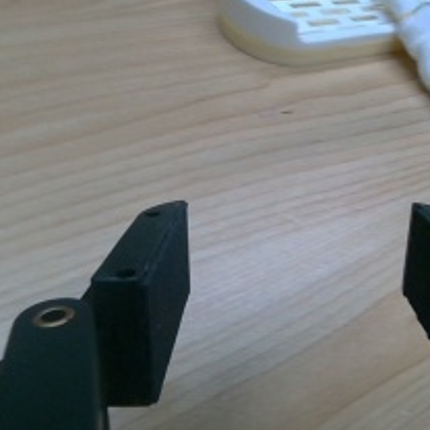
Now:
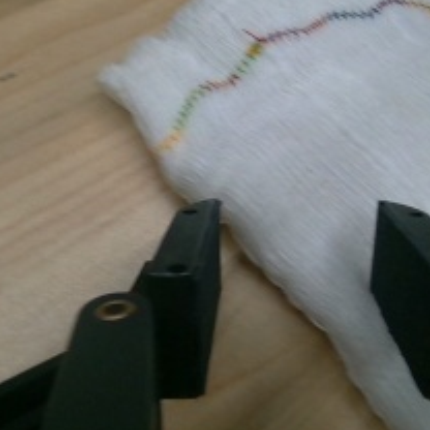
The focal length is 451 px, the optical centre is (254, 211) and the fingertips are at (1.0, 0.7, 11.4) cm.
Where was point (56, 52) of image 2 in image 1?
[315, 106]
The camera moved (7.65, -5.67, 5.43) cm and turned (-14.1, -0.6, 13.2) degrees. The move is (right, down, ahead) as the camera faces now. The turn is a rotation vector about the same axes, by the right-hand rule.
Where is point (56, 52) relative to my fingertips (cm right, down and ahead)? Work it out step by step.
In image 1: (315, 106)
Lens distortion: small
Corrected for the turn = (315, 106) rotated by (14.1, 0.6, -13.2) degrees = (284, -34)
Parallax in x = 284 - 56 = 228 px
Pixels from centre = 284 - 254 = 30 px
Depth = (focal length * move right - pixels from centre * move ahead) / parallax = (451 * 7.65 - 30 * 5.43) / 228 = (3450.15 - 162.9) / 228 = 3287.25 / 228 = 14.4 cm
Right of the camera = (x - centre x) * depth / focal length = (56 - 254) * 14.4 / 451 = -6.3 cm
Down from the camera = (y - centre y) * depth / focal length = (52 - 211) * 14.4 / 451 = -5.1 cm
Offset = (right, down, depth) - fingertips = (-6.3, -5.1, 14.4) - (1.0, 0.7, 11.4) = (-7.3, -5.8, 3.0) cm
Would the fingertips close on that exact spot? no
